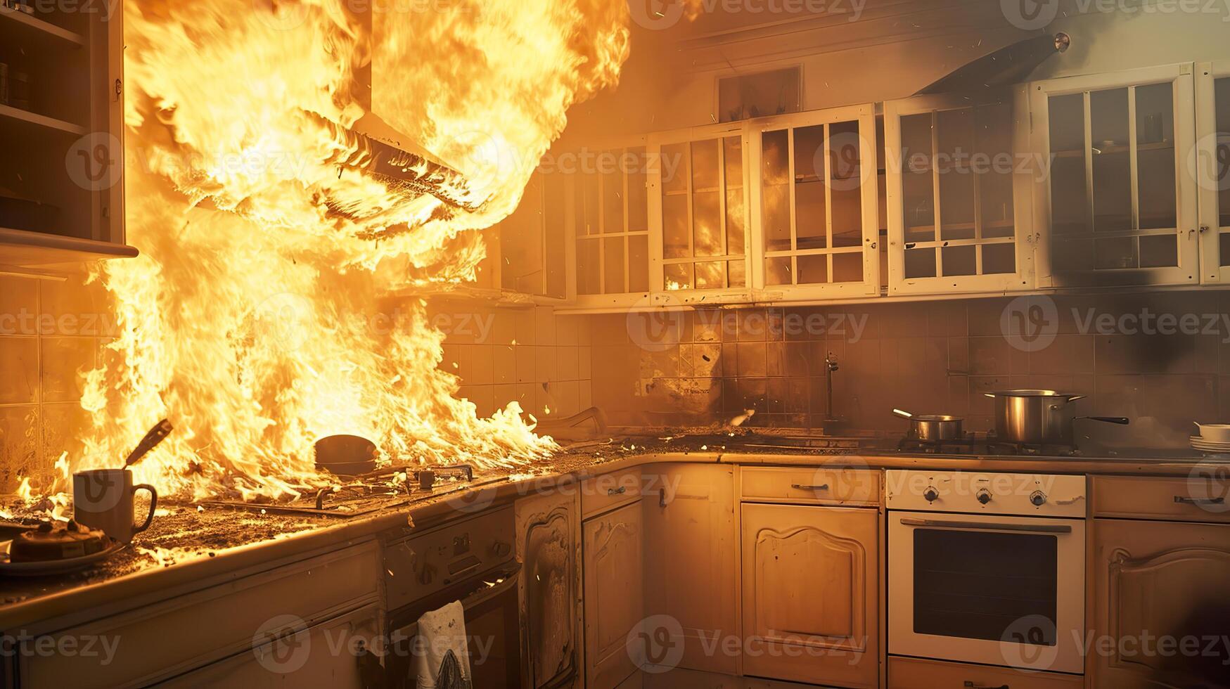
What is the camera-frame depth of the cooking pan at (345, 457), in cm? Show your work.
Edges: (314, 455), (377, 455)
Real size parallel to the image plane ≈ 20.2 cm
Size in the image = 377 - 314 = 63 px
Focal length ≈ 770 px
Depth = focal length * real size / size in the image = 770 * 20.2 / 63 = 246.9 cm
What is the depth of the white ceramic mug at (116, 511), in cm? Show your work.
Edges: (72, 506), (156, 506)
Real size parallel to the image plane ≈ 16.6 cm
Size in the image = 156 - 72 = 84 px
Depth = focal length * real size / size in the image = 770 * 16.6 / 84 = 152.2 cm
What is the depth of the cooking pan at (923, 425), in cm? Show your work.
Edges: (892, 413), (963, 422)
Real size parallel to the image plane ≈ 31.2 cm
Size in the image = sqrt((963 - 892)^2 + (422 - 413)^2) = 72 px
Depth = focal length * real size / size in the image = 770 * 31.2 / 72 = 333.7 cm
